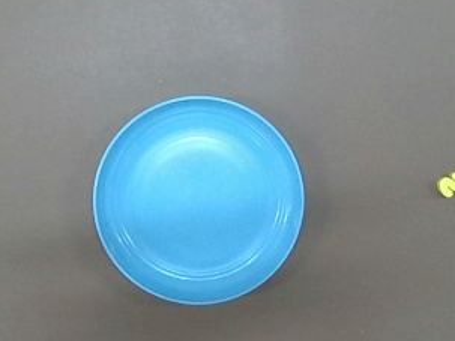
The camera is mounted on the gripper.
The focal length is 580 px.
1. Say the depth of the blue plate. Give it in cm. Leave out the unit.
56.3
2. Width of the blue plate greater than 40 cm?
no
